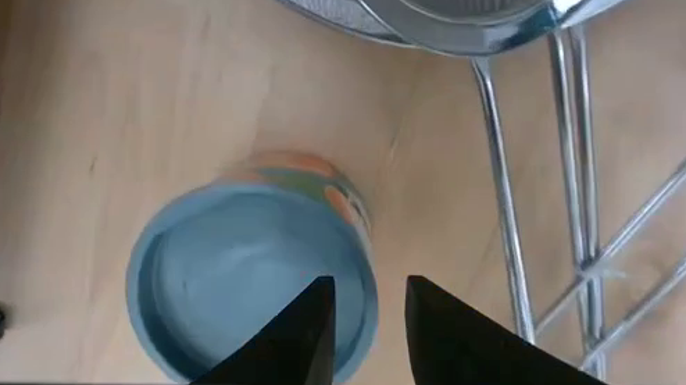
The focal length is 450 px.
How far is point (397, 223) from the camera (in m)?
0.163
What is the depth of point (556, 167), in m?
0.156
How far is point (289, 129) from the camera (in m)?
0.157
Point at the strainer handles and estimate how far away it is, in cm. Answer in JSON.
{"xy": [572, 238], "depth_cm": 16.3}
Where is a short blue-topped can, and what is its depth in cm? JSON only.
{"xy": [253, 302], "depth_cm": 11.9}
